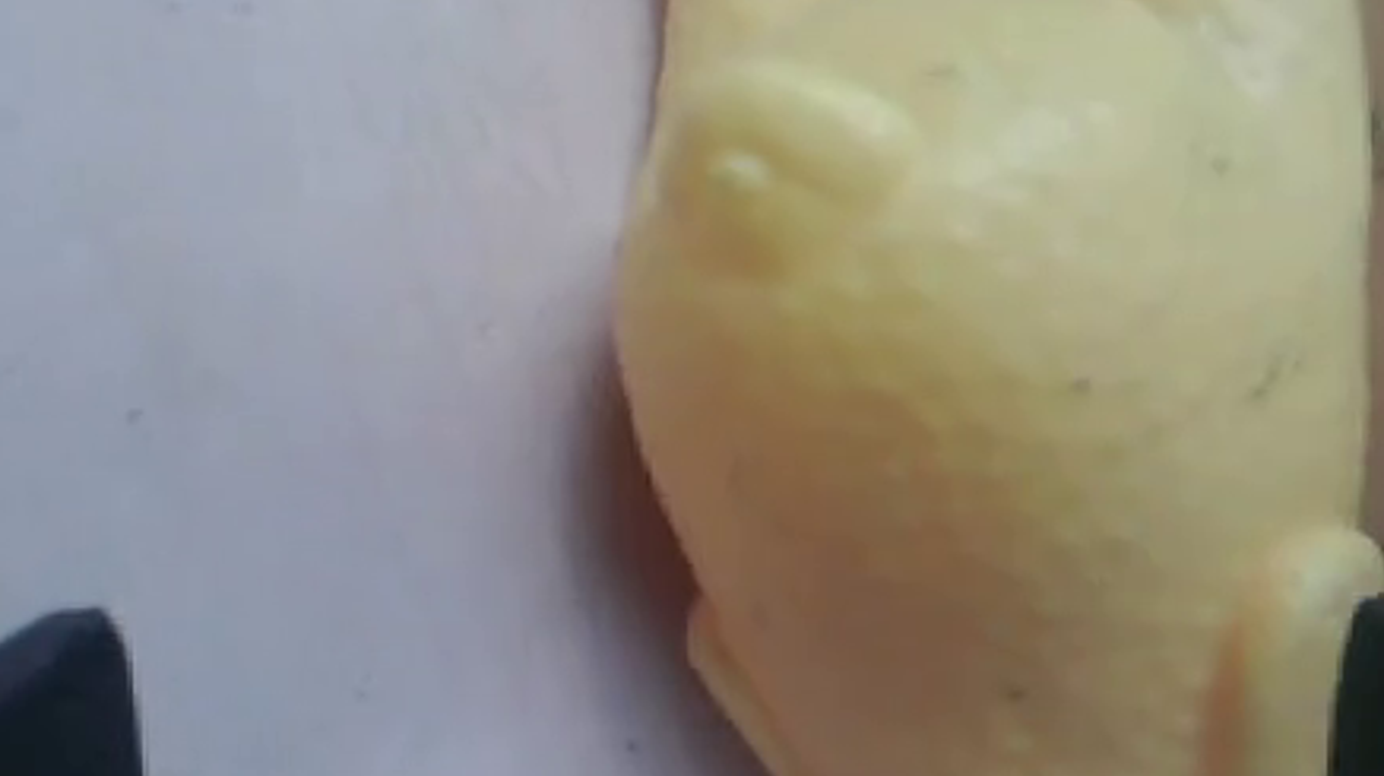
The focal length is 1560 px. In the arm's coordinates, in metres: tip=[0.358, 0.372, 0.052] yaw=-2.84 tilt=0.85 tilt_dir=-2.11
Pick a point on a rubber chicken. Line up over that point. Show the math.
Rubber chicken: pixel (992, 251)
Going straight down, the gripper lands at: (318, 662)
Gap right in the picture ≈ 0.029 m
Gap up in the picture ≈ 0.040 m
Picture right, in the arm's axes = (cos(yaw), sin(yaw)) = (cos(-2.84), sin(-2.84)) = (-0.955, -0.297)
Picture up, in the arm's axes = (-sin(yaw), cos(yaw)) = (0.297, -0.955)
Move = gap right · picture right + gap up · picture up = 0.029 · (-0.955, -0.297) + 0.040 · (0.297, -0.955) = (-0.016, -0.047) m
Target = tip + move = (0.358, 0.372) + (-0.016, -0.047) = (0.342, 0.325) m
Length of the move = √((-0.016)² + (-0.047)²) = 0.050 m
Lined up before the move (within 0.02 m)? 0.050 ≥ 0.02, so no
